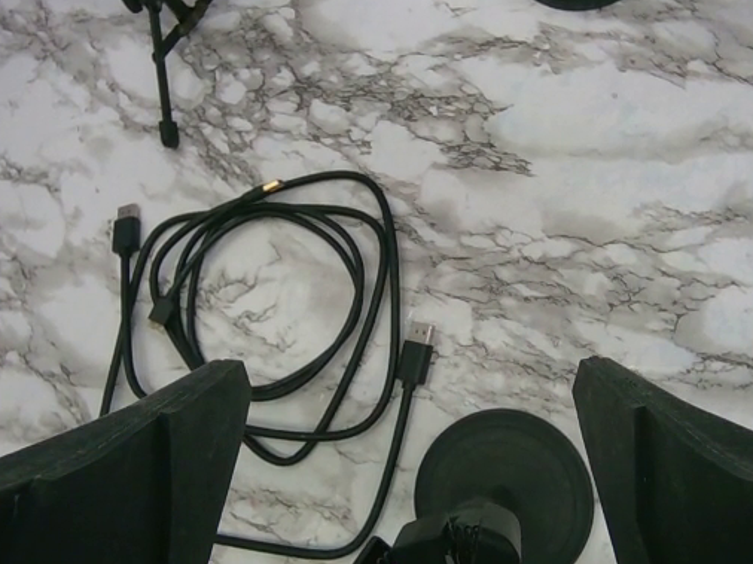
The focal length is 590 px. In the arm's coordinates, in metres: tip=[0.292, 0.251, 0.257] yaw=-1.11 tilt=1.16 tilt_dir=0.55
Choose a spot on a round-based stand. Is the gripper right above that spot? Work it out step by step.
Round-based stand: at (508, 457)
Spot straight below the gripper: (496, 426)
Offset right in the image ≈ 0.006 m
Offset up in the image ≈ -0.019 m
Image right, in the arm's axes = (cos(yaw), sin(yaw)) = (cos(-1.11), sin(-1.11)) = (0.445, -0.896)
Image up, in the arm's axes = (-sin(yaw), cos(yaw)) = (0.896, 0.445)
Move = offset right * image right + offset up * image up = 0.006 * (0.445, -0.896) + (-0.019) * (0.896, 0.445) = (-0.014, -0.014) m
New position = tip + move = (0.292, 0.251) + (-0.014, -0.014) = (0.278, 0.237) m
Distance to move = sqrt((-0.014)^2 + (-0.014)^2) = 0.01980 m
Lined up (within 0.02 m)? 0.01980 < 0.02, so yes
